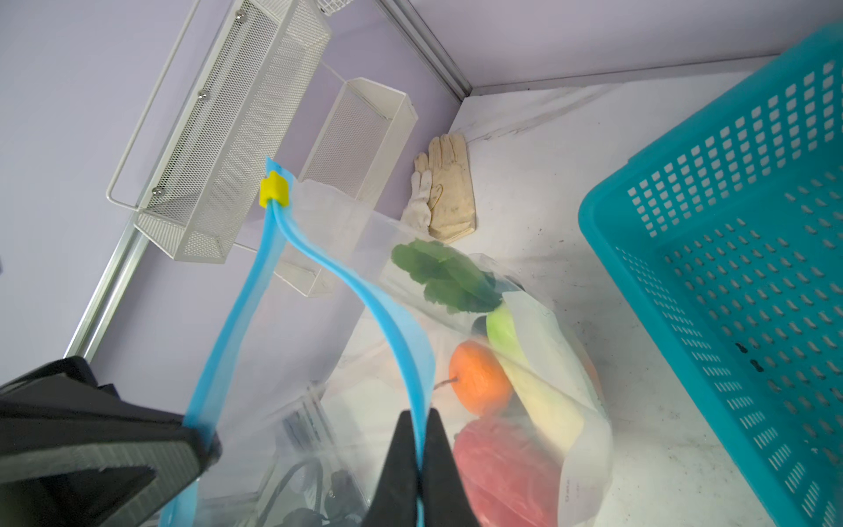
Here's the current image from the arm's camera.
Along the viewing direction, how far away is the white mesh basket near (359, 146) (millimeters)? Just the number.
557
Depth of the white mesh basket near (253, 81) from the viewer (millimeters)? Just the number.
323
